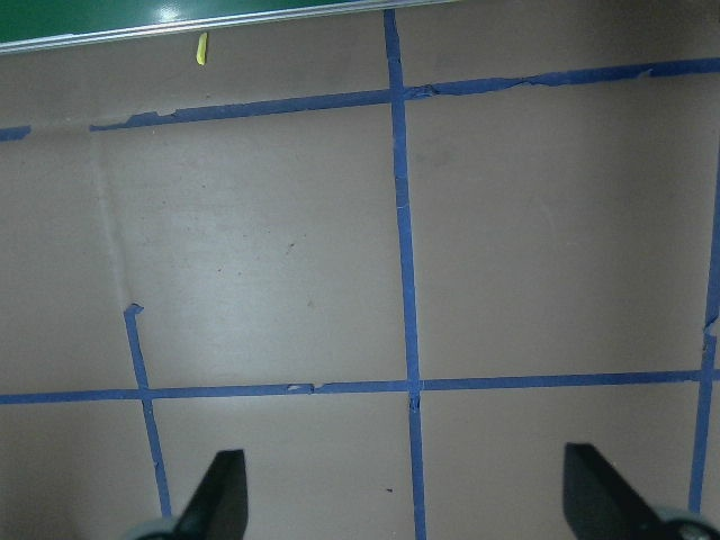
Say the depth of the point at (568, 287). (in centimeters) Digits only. 41.5
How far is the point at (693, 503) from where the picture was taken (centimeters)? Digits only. 45.0
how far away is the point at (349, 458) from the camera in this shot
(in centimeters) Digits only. 47.1
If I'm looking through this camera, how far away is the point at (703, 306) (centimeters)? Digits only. 40.9
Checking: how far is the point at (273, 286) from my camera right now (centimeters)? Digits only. 43.8
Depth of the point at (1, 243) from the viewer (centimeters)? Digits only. 45.1
